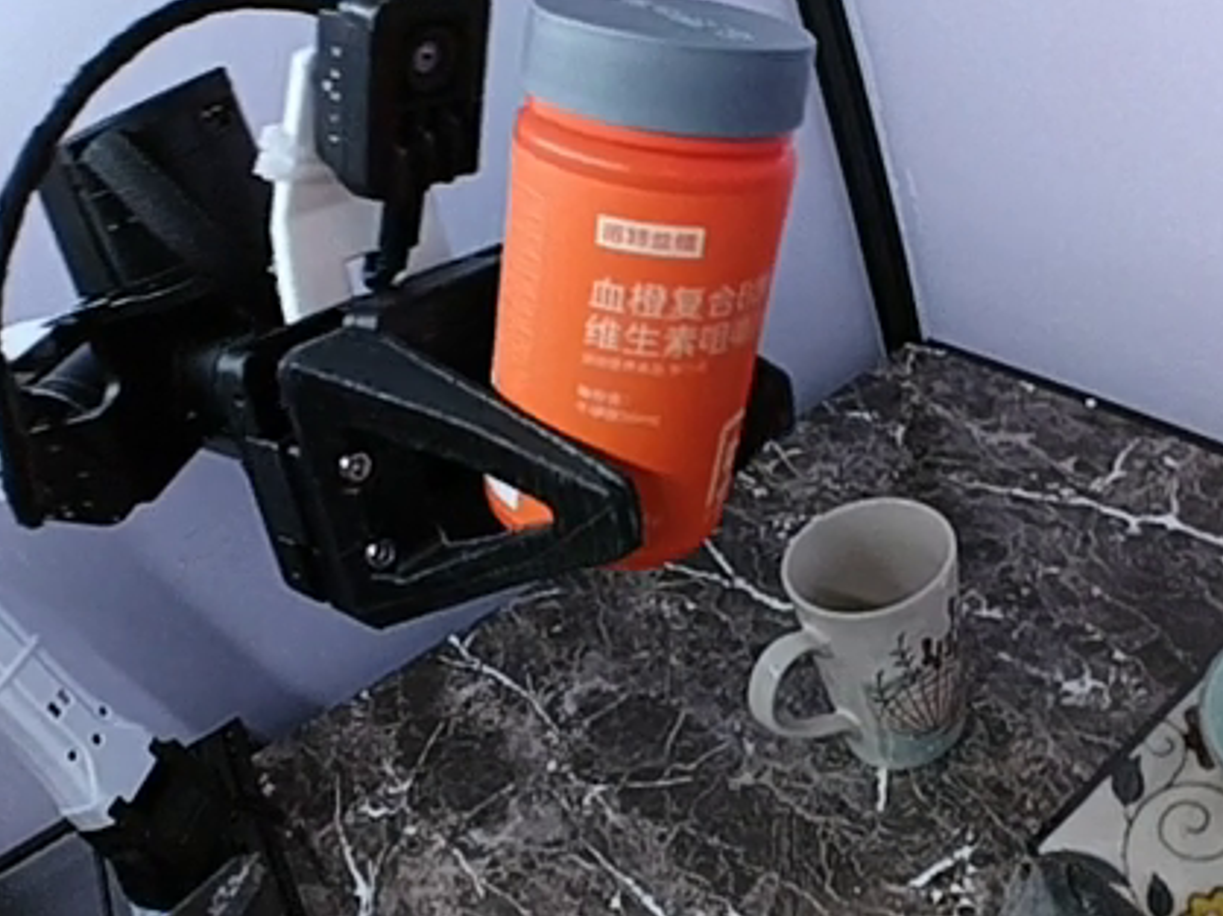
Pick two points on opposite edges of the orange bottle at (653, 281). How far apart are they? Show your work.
Actual span: about 4.9 cm
Endpoints: (504, 263), (769, 296)
Span in pixels = sqrt((769 - 504)^2 + (296 - 263)^2) = 267 px
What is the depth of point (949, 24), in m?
0.75
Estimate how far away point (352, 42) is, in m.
0.19
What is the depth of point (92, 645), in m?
0.68
